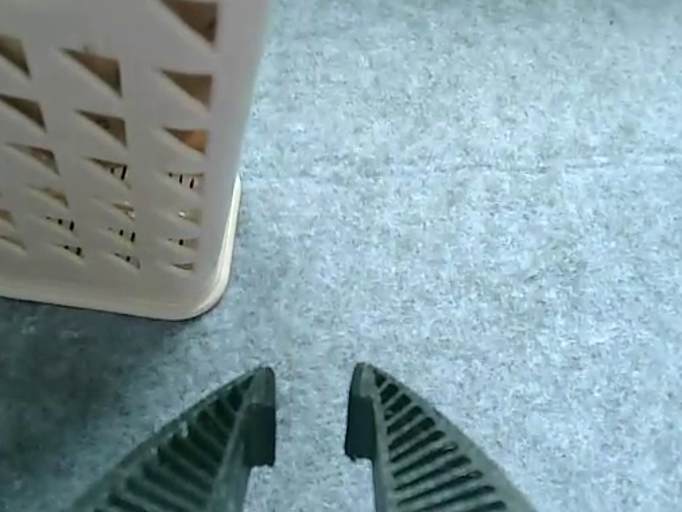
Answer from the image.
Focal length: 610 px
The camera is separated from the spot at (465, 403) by 21.7cm.
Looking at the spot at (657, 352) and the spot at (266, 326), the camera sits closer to the spot at (266, 326).
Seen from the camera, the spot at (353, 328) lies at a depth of 22.0cm.
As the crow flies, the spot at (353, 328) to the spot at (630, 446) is 11.0cm.
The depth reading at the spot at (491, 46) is 30.8cm.
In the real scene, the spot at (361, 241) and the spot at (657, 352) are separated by 12.6cm, point to point.
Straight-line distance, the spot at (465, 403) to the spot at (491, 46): 18.4cm.
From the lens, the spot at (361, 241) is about 23.9cm away.
